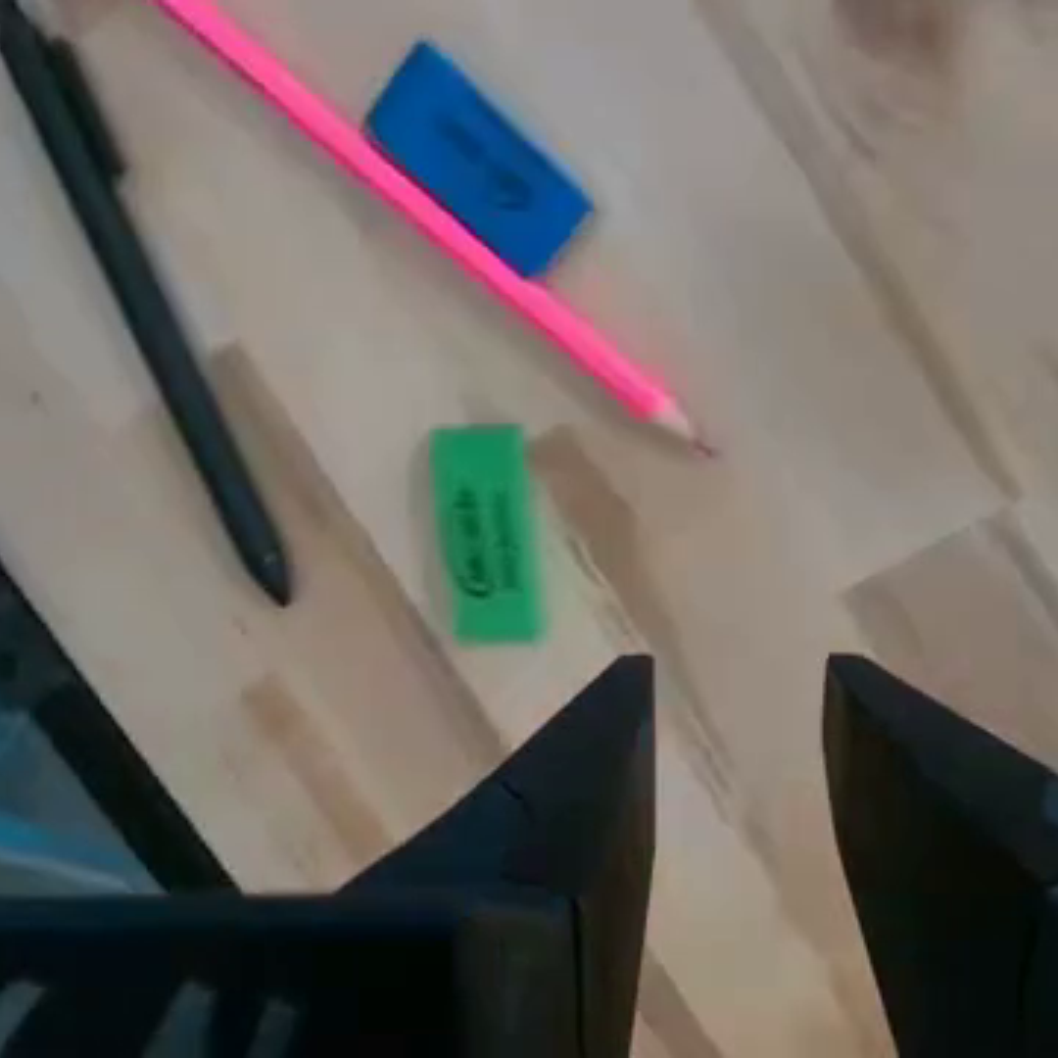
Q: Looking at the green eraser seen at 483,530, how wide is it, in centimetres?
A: 2.3 cm.
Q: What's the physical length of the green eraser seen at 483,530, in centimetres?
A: 5.1 cm.
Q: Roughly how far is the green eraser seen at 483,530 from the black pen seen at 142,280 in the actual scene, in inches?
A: 3.7 in.
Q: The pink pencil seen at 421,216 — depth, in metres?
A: 0.197 m.
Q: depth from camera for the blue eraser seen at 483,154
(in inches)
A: 7.6 in.
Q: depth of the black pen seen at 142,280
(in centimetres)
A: 21.3 cm.
